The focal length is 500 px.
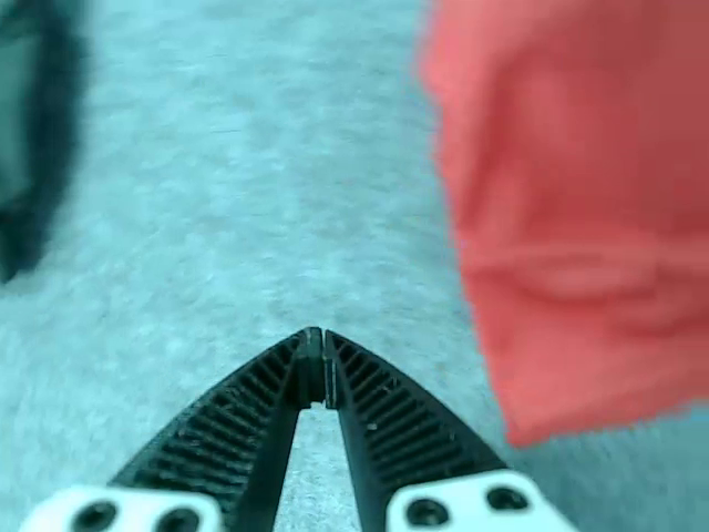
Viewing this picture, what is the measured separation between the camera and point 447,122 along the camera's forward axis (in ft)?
0.754

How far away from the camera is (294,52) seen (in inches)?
9.68

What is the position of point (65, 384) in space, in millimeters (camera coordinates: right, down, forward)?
(-157, 70, 290)

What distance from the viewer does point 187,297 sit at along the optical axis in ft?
0.895

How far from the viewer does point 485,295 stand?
0.239 metres

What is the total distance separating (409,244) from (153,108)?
0.489 feet

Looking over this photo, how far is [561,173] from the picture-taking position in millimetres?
226

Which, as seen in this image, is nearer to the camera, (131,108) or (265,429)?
(265,429)

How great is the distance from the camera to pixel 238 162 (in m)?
0.258

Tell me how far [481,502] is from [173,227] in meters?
0.230

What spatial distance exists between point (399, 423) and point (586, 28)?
20.1cm

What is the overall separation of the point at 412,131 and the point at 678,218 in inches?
4.83

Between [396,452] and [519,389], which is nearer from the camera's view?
[396,452]

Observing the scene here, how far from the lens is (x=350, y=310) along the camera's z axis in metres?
0.258

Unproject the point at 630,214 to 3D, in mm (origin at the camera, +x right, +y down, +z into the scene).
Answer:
(128, -21, 223)

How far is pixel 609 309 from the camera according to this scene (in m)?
0.228

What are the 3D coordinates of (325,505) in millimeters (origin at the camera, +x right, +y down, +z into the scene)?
(-8, 131, 272)

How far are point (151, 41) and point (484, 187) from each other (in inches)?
7.15

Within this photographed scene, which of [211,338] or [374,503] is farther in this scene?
[211,338]

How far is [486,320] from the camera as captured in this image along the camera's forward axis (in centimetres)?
24.1

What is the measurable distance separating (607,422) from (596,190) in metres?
0.108
